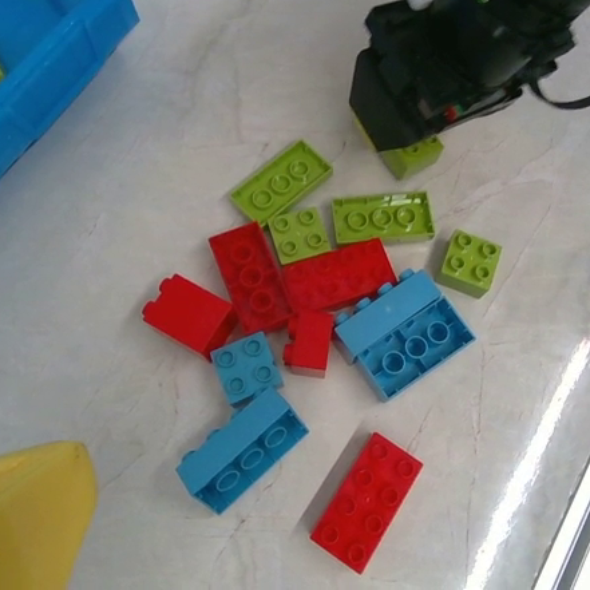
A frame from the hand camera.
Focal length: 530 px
Q: If this image were a map with north pointing up, which of the light blue brick at [262, 430] or the lime green lego at [299, 169] would lie further north?
A: The lime green lego
Q: Is the blue tray at [52, 8] more or less of a hazard to an arm working on the right side of the view than to one on the left?
A: Less
